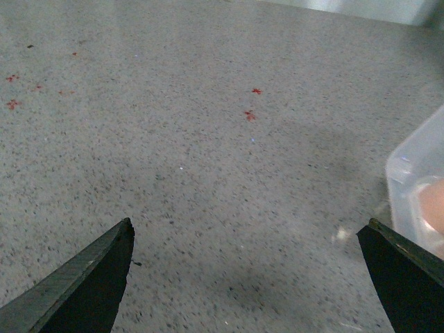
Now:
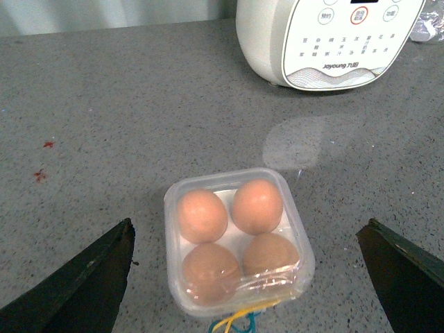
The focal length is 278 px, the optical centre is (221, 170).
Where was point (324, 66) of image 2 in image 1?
out of view
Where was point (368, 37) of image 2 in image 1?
out of view
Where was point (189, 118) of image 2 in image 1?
[397, 111]
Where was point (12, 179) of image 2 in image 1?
[226, 109]
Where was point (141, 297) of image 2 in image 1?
[356, 264]
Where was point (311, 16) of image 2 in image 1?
out of view
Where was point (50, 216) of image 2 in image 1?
[262, 153]
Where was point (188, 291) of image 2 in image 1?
out of view
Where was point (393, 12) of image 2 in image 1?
out of view
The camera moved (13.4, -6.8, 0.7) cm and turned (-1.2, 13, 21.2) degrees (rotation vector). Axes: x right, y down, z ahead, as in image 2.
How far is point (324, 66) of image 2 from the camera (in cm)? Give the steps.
In image 1: out of view, so can't triangulate
Estimated depth ~ 33.5 cm
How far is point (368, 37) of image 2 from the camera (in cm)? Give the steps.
In image 1: out of view, so can't triangulate
Estimated depth ~ 31.4 cm
